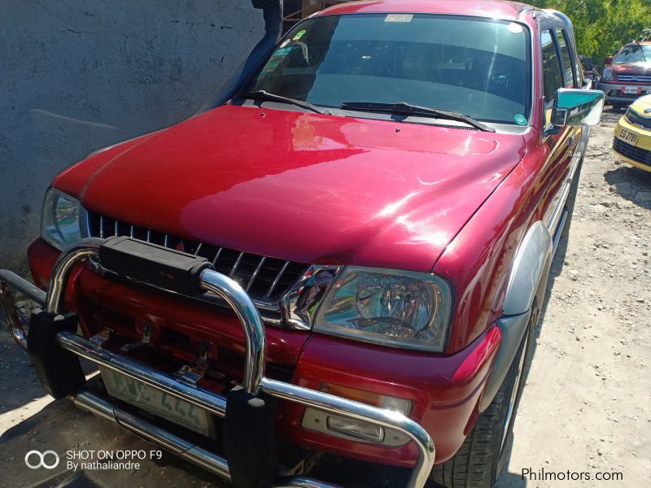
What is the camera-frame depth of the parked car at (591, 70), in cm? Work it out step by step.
Edges: (581, 56), (598, 88)
True span across the view ≈ 45.2 cm
Span in the image = √((598 - 581)² + (88 - 56)²) = 36 px
Focal length ≈ 530 px
Depth = focal length · true span / span in the image = 530 · 45.2 / 36 = 665.4 cm
